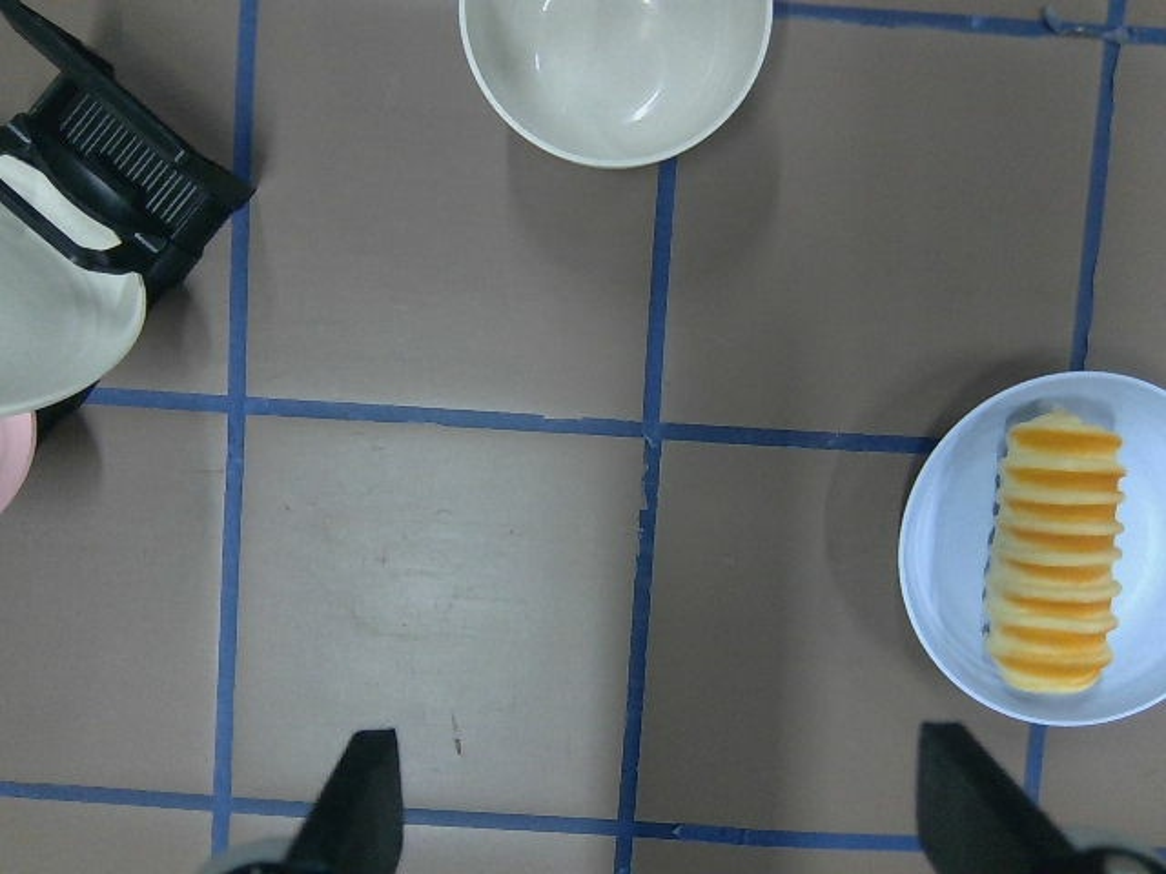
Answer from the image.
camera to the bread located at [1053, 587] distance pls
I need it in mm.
455 millimeters or so.
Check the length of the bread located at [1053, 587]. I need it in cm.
15.6 centimeters end to end.
